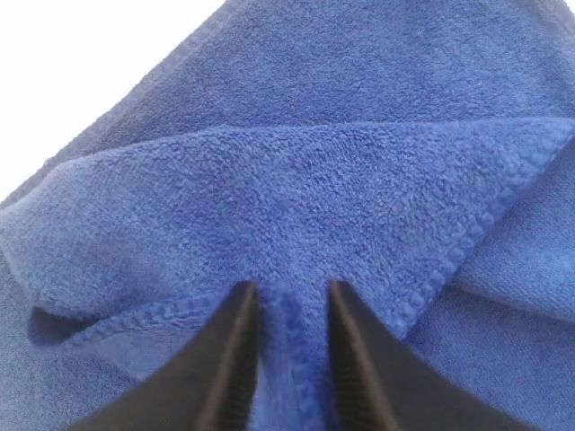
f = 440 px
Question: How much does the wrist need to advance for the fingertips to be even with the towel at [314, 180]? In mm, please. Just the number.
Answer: 31

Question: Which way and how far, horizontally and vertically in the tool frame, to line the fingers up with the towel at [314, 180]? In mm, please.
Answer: right: 7 and up: 28

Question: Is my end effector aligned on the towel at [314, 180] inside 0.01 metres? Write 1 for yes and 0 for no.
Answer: 0

